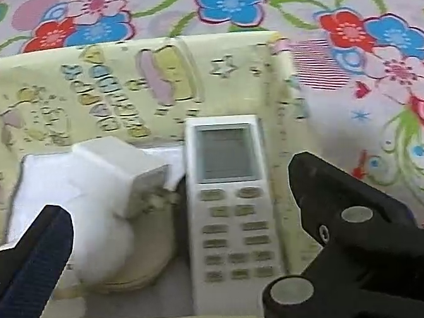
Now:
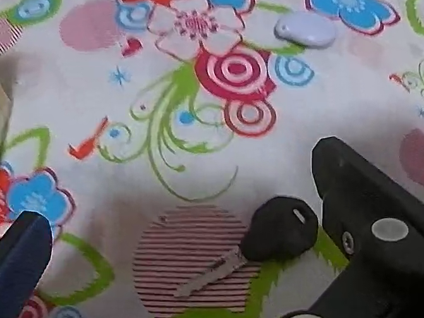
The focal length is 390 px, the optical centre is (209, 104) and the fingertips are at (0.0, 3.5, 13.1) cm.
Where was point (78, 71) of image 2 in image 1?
[324, 109]
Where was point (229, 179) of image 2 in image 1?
out of view
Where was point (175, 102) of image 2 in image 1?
[407, 138]
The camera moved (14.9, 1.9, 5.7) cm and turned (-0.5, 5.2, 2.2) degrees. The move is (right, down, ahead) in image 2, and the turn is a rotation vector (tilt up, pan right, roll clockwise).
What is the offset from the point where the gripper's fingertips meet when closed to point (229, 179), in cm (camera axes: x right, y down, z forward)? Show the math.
Match in image 1: out of view, so can't triangulate
Depth by eye ~ 19.5 cm
Right of the camera = (x - centre x) * depth / focal length = (229 - 209) * 19.5 / 390 = 1.0 cm
Down from the camera = (y - centre y) * depth / focal length = (179 - 104) * 19.5 / 390 = 3.8 cm
Offset = (right, down, depth) - fingertips = (1.0, 3.8, 19.5) - (0.0, 3.5, 13.1) = (1.0, 0.3, 6.4) cm
Between the fingers? no
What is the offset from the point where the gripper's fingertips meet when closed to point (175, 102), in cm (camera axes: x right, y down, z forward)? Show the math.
Match in image 1: (407, 138)
Lens distortion: too large to triangulate
Depth by eye ~ 22.9 cm
Right of the camera = (x - centre x) * depth / focal length = (175 - 209) * 22.9 / 390 = -2.0 cm
Down from the camera = (y - centre y) * depth / focal length = (102 - 104) * 22.9 / 390 = -0.1 cm
Offset = (right, down, depth) - fingertips = (-2.0, -0.1, 22.9) - (0.0, 3.5, 13.1) = (-2.0, -3.6, 9.8) cm
Between the fingers? no
